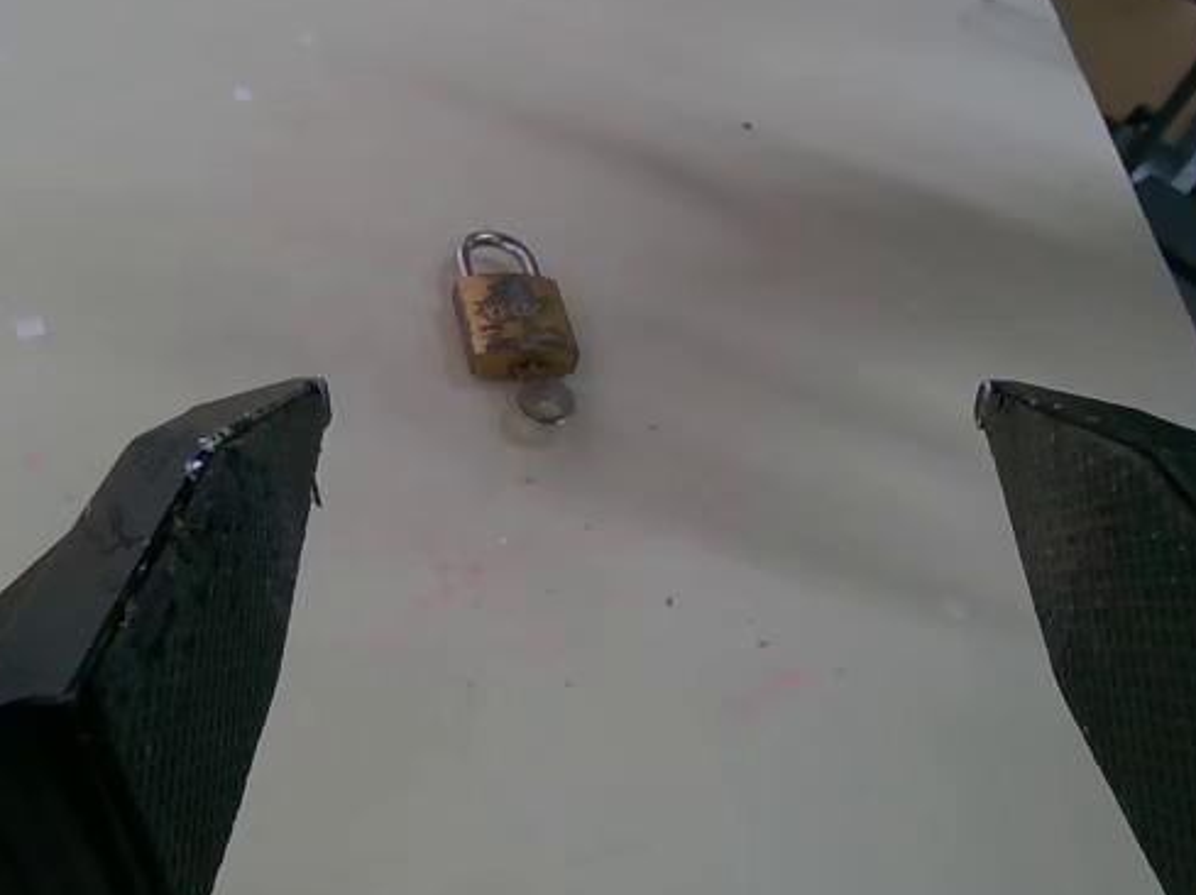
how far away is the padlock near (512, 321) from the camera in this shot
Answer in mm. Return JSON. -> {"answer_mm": 199}
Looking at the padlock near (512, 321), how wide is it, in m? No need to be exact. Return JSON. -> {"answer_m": 0.02}
